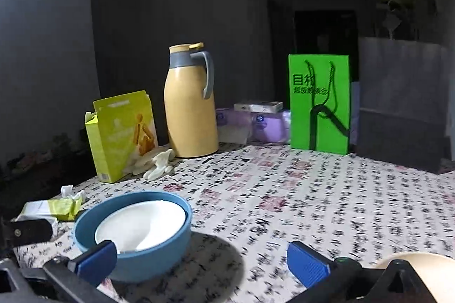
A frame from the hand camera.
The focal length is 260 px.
- With columns numbered from the left edge, is the column shift that would bring the blue bowl seen at (140, 265) to the centre positive or negative? Answer in JSON.
- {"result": "positive"}
- Poking the blue bowl seen at (140, 265) so it moves toward the image's vertical centre line: right or left side? Answer in JSON.
- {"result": "left"}
